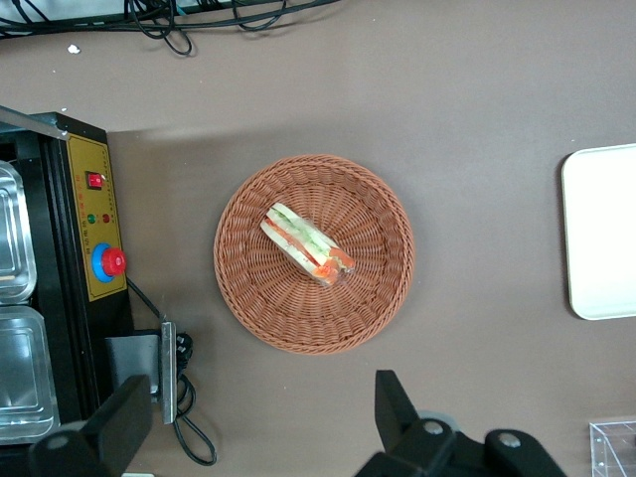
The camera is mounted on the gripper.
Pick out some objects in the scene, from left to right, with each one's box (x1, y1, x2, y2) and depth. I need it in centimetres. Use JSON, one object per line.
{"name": "clear plastic container", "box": [0, 306, 60, 444], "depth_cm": 53.4}
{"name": "clear plastic container", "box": [0, 161, 37, 305], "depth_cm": 50.6}
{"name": "black and yellow machine", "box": [0, 108, 133, 475], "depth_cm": 50.3}
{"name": "brown wicker basket", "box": [214, 155, 414, 355], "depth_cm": 61.7}
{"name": "wrapped sandwich", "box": [260, 203, 355, 285], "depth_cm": 49.6}
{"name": "white tray", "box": [562, 144, 636, 320], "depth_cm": 58.9}

